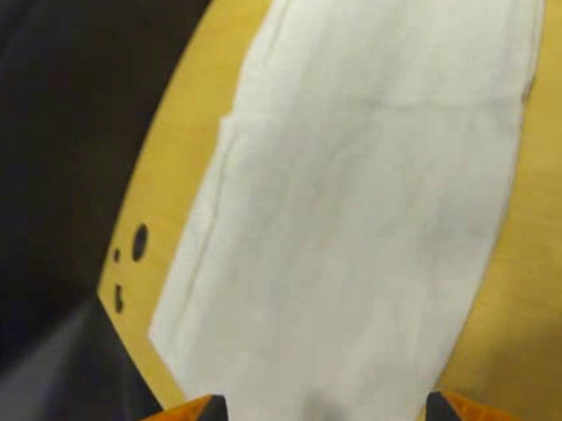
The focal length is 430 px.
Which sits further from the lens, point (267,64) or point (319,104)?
point (267,64)

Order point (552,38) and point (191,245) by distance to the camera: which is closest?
point (552,38)

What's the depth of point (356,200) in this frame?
roughly 259 mm

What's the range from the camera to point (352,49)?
roughly 307 mm

